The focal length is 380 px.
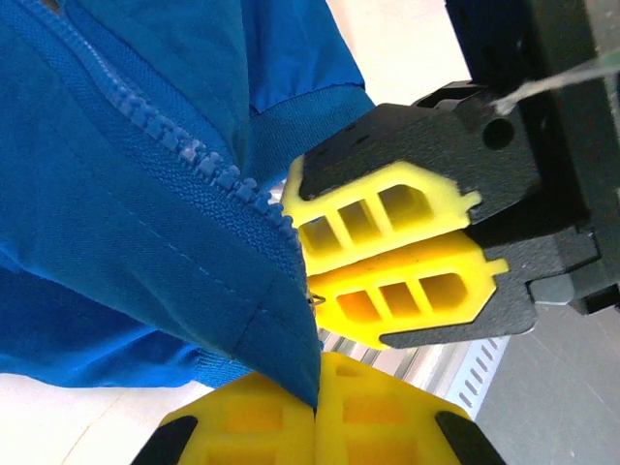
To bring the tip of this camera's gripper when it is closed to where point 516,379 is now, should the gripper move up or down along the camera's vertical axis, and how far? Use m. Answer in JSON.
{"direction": "down", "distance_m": 0.095}

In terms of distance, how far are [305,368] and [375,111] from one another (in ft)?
0.240

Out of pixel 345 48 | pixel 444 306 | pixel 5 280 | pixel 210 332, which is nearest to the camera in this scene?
pixel 210 332

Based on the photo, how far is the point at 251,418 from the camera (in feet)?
0.240

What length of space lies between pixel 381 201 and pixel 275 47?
159 mm

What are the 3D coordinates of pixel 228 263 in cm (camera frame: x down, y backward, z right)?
(0.6, -7.3, -1.6)

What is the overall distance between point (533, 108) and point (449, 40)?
0.313 m

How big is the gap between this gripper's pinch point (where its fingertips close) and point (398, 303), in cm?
2.9

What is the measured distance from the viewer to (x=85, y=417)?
0.172m

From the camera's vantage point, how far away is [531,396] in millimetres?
339

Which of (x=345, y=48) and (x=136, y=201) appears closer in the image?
(x=136, y=201)

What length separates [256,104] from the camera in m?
0.215

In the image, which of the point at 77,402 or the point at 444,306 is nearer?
the point at 444,306

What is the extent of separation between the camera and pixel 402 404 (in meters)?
0.069

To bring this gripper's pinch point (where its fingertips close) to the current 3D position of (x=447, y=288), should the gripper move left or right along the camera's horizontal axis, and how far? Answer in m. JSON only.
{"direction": "right", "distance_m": 0.033}

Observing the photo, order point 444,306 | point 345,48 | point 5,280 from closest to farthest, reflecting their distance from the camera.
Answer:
point 444,306 < point 5,280 < point 345,48

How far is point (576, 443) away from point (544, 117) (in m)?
0.422

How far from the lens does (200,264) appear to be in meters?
0.073

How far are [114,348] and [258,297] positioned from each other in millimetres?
111

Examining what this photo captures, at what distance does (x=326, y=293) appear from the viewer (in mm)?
105

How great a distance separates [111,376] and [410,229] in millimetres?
146

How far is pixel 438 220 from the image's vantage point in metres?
0.086

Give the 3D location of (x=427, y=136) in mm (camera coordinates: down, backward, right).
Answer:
(-20, -79, 24)

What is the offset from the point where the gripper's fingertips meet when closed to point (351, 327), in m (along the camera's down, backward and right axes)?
(-0.007, -0.015, 0.010)

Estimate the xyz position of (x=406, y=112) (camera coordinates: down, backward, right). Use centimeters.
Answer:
(-2.8, -8.9, 2.3)

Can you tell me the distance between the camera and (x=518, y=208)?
0.291 feet
